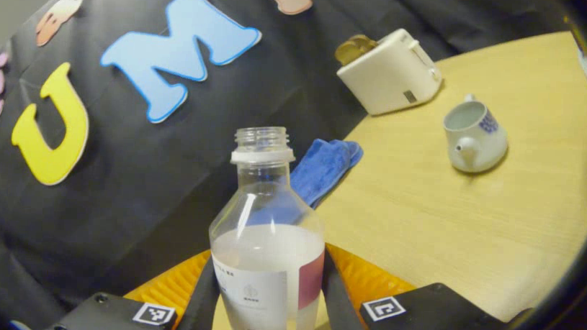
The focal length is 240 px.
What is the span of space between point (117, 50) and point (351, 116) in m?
0.71

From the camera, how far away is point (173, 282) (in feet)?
0.30

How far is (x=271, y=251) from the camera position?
0.332 ft

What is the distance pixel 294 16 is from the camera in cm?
55.6

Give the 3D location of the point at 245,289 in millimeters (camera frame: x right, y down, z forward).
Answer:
(-22, 72, 99)

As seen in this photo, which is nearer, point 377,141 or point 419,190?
point 419,190

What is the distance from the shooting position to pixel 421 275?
0.634ft

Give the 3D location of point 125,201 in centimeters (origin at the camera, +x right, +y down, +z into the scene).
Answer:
(-43.8, 12.3, 48.6)

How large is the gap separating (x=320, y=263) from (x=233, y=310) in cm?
6.1

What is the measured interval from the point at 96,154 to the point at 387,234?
68.3 centimetres

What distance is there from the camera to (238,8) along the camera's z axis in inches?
19.83

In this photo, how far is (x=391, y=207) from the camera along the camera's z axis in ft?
1.06

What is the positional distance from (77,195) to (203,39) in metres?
0.63

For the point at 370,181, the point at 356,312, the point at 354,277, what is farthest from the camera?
the point at 370,181

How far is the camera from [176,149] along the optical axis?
508mm

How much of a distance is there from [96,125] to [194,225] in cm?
41.2

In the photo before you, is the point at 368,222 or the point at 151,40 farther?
the point at 151,40

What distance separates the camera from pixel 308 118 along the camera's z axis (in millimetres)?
601

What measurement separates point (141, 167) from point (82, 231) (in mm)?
345

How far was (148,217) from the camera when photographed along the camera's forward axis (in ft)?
1.67

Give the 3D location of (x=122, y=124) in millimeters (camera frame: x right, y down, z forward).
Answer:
(-431, -112, 458)

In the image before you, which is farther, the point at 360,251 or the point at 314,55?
the point at 314,55

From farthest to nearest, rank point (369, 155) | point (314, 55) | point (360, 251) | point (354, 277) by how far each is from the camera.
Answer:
point (314, 55)
point (369, 155)
point (360, 251)
point (354, 277)
